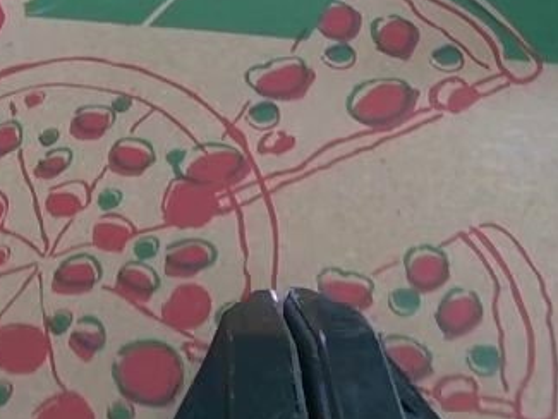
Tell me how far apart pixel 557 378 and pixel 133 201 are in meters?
0.073

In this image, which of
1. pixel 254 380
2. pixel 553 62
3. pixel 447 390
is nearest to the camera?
pixel 254 380

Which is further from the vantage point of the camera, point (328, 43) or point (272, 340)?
point (328, 43)

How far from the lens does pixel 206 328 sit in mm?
103

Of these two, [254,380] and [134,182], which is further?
[134,182]

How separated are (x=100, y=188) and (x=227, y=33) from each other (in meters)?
0.038

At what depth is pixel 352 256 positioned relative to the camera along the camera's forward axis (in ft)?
0.357

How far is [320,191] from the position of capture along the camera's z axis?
11.6cm

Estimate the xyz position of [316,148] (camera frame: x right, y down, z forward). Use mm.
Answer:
(6, -10, 121)

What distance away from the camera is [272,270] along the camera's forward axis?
10.8 centimetres

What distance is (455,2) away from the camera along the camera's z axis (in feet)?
0.462

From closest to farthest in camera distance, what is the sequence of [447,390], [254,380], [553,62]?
[254,380] → [447,390] → [553,62]

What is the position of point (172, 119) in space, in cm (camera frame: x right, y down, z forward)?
(-2.0, -1.6, 12.5)

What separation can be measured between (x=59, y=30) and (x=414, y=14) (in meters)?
0.073

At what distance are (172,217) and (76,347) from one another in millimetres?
27

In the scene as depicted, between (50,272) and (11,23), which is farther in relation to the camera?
(11,23)

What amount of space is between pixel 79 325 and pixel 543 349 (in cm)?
7.0

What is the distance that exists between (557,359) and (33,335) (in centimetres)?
7.9

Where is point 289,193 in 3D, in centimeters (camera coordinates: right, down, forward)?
(0.1, -0.3, 11.5)

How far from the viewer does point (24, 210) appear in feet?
0.391

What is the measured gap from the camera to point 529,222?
0.113m

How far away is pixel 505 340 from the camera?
0.330 ft

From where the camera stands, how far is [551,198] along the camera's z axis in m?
0.116
